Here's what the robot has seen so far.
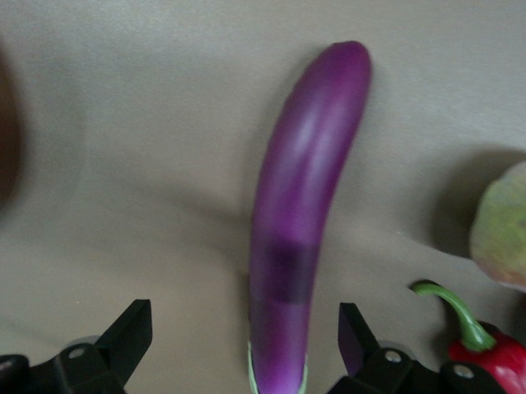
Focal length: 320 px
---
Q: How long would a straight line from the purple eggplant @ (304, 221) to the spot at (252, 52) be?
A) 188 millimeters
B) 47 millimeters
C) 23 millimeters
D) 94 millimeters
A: D) 94 millimeters
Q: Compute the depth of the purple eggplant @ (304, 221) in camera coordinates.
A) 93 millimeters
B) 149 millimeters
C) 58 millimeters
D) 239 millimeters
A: B) 149 millimeters
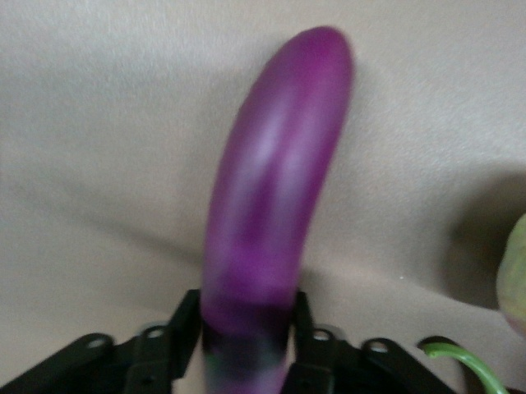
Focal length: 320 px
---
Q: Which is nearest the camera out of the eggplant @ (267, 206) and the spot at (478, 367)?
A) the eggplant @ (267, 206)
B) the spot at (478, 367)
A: A) the eggplant @ (267, 206)
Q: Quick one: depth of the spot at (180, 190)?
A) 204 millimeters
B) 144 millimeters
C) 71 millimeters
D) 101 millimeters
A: B) 144 millimeters
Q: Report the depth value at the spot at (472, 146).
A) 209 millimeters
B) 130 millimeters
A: B) 130 millimeters
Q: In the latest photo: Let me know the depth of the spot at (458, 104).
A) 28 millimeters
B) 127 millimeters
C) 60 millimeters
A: B) 127 millimeters
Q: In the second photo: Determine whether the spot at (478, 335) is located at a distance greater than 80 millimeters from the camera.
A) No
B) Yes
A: B) Yes
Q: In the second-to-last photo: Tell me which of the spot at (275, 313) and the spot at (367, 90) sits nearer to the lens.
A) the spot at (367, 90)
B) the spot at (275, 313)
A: A) the spot at (367, 90)
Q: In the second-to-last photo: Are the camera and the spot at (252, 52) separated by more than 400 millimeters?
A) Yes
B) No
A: B) No
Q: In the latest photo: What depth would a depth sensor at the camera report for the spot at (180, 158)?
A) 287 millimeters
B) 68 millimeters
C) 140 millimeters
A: C) 140 millimeters
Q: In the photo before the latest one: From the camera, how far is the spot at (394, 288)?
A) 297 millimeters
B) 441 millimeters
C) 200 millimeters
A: C) 200 millimeters
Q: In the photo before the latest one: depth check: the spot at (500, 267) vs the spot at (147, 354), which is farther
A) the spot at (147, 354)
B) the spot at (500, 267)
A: A) the spot at (147, 354)
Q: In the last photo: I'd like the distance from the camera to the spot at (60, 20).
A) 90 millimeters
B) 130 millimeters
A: B) 130 millimeters
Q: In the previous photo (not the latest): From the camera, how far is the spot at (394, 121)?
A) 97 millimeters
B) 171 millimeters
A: B) 171 millimeters
